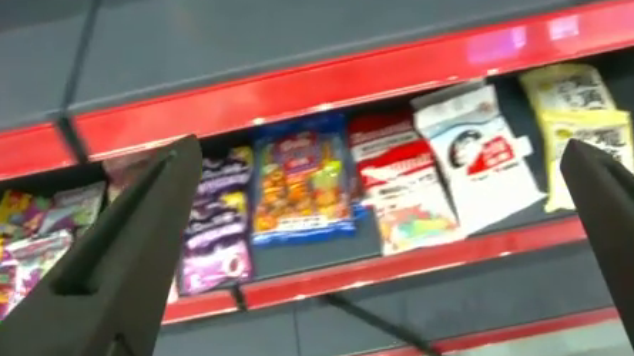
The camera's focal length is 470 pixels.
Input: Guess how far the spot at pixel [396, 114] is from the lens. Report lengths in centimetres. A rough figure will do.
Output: 84cm
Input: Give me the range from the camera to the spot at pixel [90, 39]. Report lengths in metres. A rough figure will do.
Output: 0.46m
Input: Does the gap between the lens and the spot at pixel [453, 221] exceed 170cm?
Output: No
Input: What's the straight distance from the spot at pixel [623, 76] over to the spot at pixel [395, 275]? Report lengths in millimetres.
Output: 538mm
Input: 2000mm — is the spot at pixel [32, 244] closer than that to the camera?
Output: Yes
